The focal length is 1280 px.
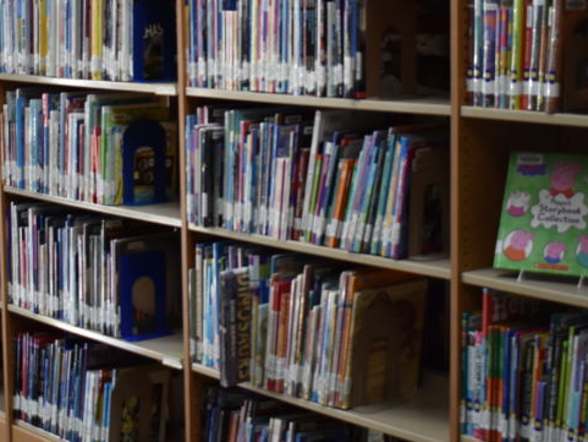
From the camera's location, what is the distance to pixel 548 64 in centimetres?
257

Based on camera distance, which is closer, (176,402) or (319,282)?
(319,282)

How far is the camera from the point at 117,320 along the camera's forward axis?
3814 mm

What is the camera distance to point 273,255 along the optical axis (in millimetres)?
3342

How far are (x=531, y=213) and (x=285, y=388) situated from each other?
853 millimetres

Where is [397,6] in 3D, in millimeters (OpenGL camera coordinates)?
(241, 496, -2951)

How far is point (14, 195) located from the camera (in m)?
4.25

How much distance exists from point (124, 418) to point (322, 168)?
1.29 meters

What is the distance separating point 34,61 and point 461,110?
1.78m

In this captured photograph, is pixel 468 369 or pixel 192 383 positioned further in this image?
pixel 192 383

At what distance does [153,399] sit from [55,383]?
1.12 ft

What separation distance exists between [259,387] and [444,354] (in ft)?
1.58

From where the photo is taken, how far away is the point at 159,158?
3.86 meters

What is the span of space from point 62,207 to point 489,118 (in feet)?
6.29

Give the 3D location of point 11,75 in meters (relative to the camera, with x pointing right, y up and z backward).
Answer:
(-0.92, 0.47, -4.12)

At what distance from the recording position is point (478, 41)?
268cm

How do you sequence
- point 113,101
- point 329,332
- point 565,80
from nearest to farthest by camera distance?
point 565,80 → point 329,332 → point 113,101

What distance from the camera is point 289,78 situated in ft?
10.3

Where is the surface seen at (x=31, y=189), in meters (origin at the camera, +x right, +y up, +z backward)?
(-0.85, 0.10, -4.10)

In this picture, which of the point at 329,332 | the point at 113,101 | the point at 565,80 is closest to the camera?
the point at 565,80

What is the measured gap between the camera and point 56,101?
3.98 m

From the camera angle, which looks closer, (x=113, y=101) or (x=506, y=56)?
(x=506, y=56)

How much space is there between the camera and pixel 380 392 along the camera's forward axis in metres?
3.17
